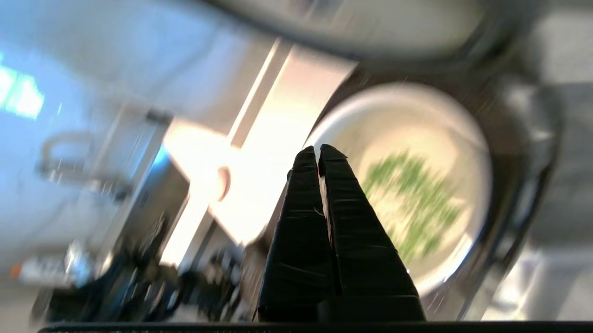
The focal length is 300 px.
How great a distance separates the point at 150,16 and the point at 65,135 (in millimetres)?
778

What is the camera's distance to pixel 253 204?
0.724 m

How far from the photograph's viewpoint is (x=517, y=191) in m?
0.246

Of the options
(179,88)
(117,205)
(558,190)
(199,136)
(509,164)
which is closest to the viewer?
(509,164)

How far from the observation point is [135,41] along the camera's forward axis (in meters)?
0.588

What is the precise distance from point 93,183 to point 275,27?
4.050 feet

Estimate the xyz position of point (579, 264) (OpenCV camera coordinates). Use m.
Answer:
(0.291, 0.098, 0.315)

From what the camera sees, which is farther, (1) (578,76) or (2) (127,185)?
(2) (127,185)

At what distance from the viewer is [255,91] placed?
0.783 m

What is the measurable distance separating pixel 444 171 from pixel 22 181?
137.2cm

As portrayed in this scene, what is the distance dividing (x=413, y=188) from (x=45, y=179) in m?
1.312

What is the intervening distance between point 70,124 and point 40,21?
722 millimetres

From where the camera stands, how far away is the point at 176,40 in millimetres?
632

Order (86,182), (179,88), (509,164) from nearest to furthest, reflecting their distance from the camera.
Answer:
1. (509,164)
2. (179,88)
3. (86,182)

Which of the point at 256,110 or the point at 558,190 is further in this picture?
the point at 256,110

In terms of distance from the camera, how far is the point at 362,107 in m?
0.369

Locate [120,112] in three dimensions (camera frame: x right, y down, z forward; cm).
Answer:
(-70.0, -22.6, 116.6)

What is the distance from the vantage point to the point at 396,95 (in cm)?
33.5

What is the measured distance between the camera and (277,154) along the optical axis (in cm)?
71.7

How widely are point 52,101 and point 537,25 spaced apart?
1.328 meters

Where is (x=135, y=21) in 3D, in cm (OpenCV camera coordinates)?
(-31.7, -28.8, 57.4)

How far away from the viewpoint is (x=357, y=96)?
0.377m

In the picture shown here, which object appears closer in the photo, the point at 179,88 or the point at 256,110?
the point at 179,88
